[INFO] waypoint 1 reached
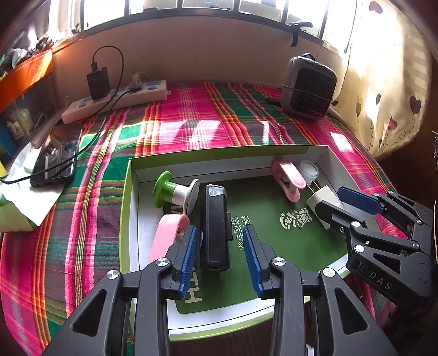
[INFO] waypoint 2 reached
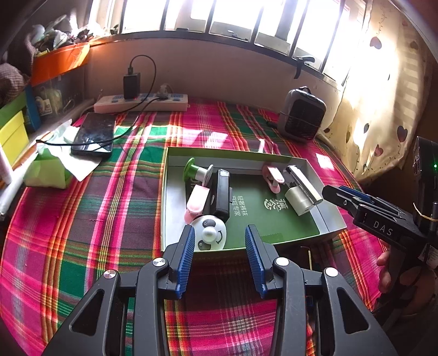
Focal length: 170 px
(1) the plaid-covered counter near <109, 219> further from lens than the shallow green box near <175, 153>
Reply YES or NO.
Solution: NO.
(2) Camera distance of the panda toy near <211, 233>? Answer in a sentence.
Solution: It's about 6.1 inches away.
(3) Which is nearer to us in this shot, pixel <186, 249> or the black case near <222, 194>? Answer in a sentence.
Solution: Pixel <186, 249> is closer.
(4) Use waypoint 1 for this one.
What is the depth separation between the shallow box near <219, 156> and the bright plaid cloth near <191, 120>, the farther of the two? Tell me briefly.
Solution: Something like 3.5 inches.
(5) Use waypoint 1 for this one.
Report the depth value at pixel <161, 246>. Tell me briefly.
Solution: 4.2 inches.
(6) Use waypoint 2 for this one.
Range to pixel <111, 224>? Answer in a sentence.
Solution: The camera is 6.5 inches from pixel <111, 224>.
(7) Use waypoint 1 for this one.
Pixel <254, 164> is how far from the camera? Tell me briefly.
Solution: Close to 7.2 inches.
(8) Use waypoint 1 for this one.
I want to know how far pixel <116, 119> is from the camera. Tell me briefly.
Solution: Roughly 9.8 inches from the viewpoint.
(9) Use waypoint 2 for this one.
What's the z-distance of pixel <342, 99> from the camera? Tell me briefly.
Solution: Maybe 17.4 inches.
